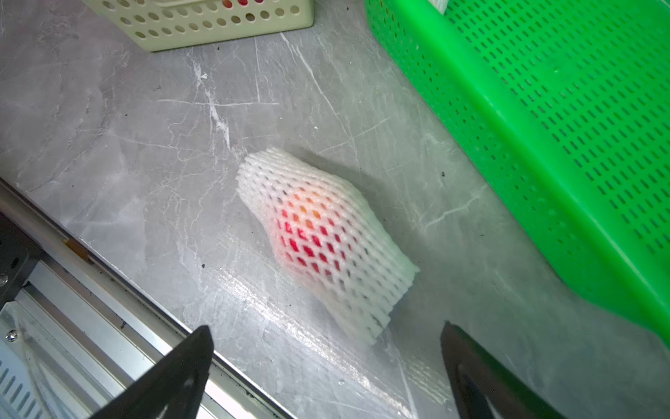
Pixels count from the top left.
finger-to-metal rail @ 108,286 gap ... 249 mm
